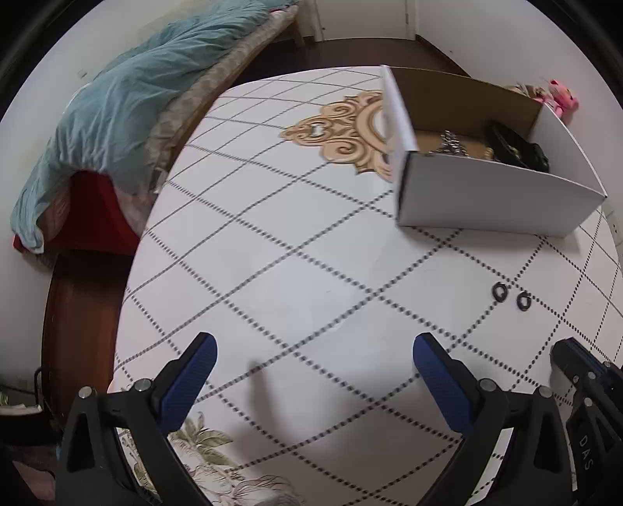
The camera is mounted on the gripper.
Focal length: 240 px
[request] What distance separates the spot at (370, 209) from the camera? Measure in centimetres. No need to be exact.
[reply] 17 centimetres
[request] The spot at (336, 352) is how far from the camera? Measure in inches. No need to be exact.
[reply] 5 inches
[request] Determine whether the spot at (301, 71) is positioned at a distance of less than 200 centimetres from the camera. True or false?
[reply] true
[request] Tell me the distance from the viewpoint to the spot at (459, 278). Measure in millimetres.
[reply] 139 millimetres
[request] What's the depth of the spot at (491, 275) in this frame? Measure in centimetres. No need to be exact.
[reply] 13 centimetres
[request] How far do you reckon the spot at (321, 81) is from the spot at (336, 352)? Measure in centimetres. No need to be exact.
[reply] 34 centimetres
